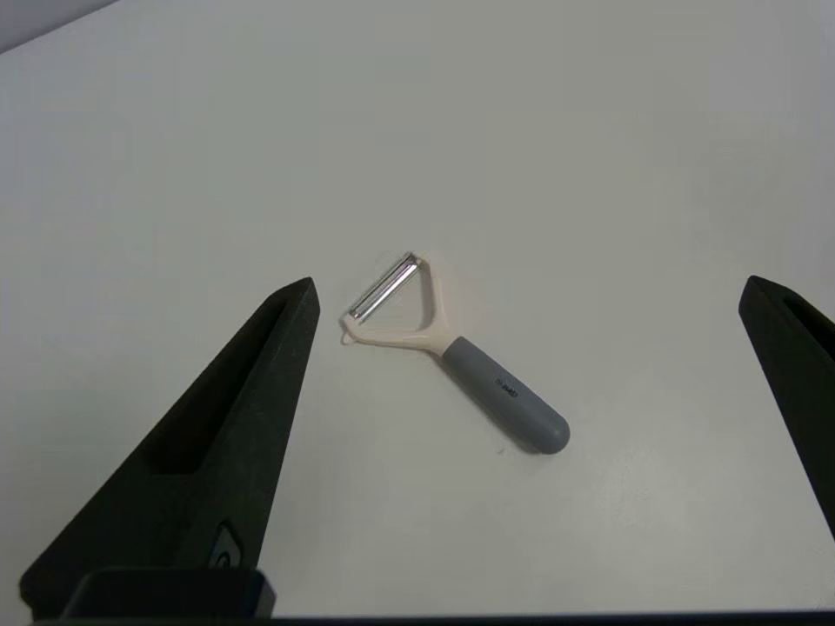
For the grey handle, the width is 2.4 cm.
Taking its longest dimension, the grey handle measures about 8.5 cm.
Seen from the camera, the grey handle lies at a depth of 30.9 cm.
